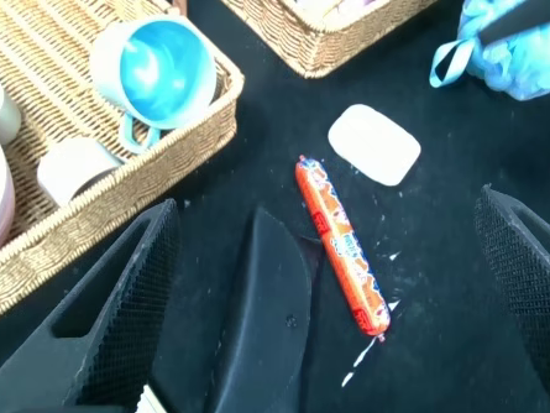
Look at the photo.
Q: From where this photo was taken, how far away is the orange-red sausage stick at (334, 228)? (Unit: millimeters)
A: Maybe 341 millimeters.
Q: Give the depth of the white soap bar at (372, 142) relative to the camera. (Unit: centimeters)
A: Depth: 40.4 centimeters.
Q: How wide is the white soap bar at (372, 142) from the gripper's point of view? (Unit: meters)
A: It measures about 0.088 meters.
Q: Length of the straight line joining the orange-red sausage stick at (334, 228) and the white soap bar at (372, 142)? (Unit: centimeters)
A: That's roughly 11.5 centimeters.
